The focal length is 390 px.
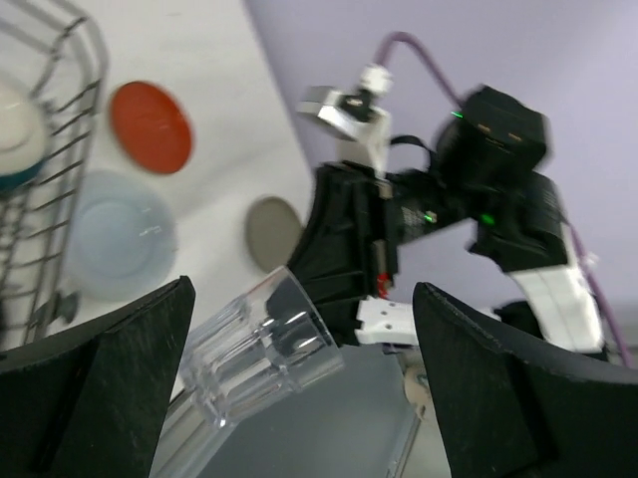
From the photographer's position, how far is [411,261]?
86.7cm

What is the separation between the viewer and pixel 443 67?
651 millimetres

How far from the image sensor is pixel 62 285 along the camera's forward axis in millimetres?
406

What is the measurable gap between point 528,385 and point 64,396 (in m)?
0.087

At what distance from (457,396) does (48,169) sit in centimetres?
46.3

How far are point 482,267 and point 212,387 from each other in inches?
26.96

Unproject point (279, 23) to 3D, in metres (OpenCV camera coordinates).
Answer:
(-0.074, -0.424, 0.753)

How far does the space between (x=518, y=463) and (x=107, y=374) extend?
0.089 meters

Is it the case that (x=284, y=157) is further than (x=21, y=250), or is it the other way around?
(x=284, y=157)

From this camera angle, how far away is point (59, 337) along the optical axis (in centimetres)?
9.0

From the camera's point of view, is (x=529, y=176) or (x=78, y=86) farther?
(x=78, y=86)

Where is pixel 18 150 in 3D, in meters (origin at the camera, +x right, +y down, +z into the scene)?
(-0.257, -0.078, 0.332)

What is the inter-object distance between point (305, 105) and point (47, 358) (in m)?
0.248

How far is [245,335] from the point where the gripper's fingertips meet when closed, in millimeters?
111

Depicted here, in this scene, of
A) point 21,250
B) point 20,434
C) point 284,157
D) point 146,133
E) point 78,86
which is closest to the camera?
point 20,434

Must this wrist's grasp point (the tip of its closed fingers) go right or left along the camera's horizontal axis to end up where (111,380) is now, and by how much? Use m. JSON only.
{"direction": "left", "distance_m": 0.043}

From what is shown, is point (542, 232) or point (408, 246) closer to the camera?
point (542, 232)

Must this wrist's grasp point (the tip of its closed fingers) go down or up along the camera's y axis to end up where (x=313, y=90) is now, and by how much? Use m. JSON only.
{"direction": "up", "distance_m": 0.129}

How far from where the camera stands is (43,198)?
40.2 cm

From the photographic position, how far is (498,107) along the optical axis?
0.281 meters

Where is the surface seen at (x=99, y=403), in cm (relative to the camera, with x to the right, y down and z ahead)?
(-4.9, 3.7, 8.7)

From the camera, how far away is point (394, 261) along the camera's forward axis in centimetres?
30.0

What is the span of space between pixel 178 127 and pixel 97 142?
4.58 inches

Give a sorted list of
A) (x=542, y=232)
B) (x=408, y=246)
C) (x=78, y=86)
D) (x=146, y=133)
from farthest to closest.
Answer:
1. (x=408, y=246)
2. (x=146, y=133)
3. (x=78, y=86)
4. (x=542, y=232)

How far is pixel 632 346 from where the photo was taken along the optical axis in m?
0.715

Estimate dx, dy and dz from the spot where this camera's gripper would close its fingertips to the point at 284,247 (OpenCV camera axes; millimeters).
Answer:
(-53, -7, 552)

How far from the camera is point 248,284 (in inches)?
24.56
